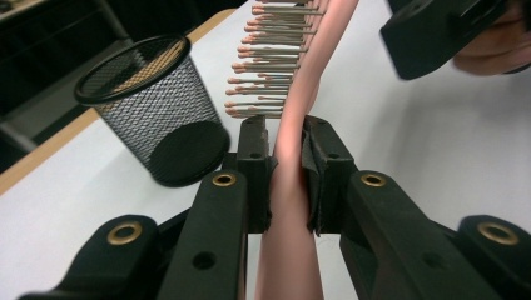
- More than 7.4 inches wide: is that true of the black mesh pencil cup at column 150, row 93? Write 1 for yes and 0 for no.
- 0
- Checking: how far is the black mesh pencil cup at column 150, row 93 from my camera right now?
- 7.1 inches
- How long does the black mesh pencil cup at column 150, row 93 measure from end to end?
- 4.7 inches
